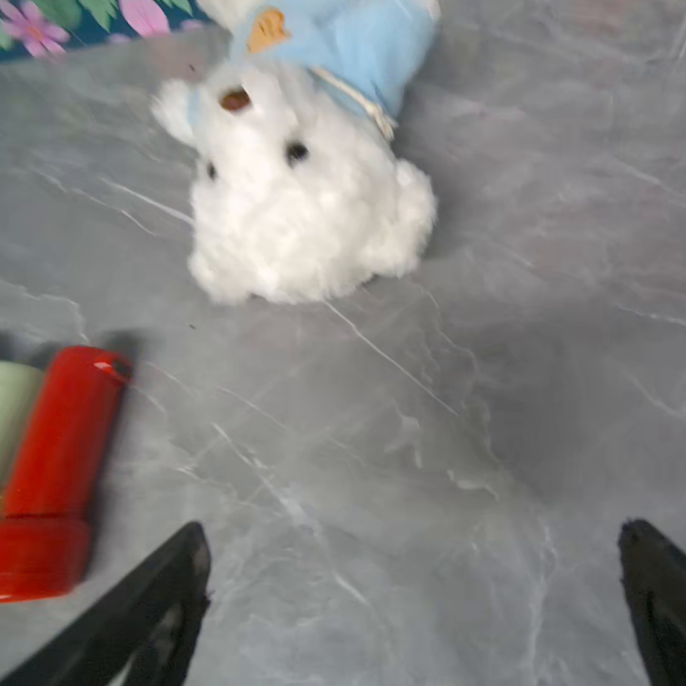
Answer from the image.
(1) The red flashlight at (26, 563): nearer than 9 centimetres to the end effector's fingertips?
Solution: no
